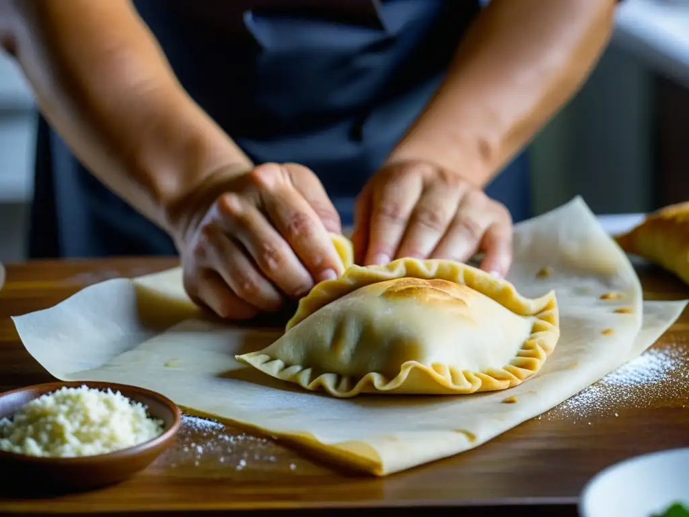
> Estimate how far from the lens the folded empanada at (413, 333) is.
69.6 centimeters
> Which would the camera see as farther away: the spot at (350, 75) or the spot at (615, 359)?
the spot at (350, 75)
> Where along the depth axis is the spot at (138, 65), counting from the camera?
92.2 centimeters
